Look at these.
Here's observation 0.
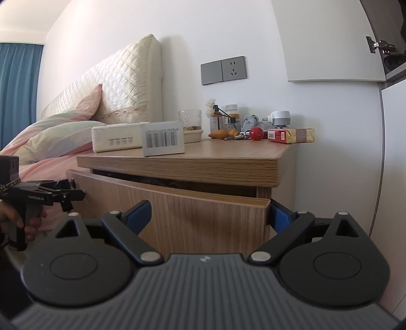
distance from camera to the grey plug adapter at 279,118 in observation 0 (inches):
20
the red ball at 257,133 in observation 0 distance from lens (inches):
15
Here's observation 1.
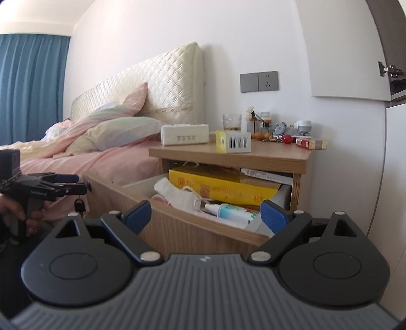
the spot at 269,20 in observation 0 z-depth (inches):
20
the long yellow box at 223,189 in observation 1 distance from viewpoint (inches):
16
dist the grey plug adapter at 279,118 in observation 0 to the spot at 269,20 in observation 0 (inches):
15
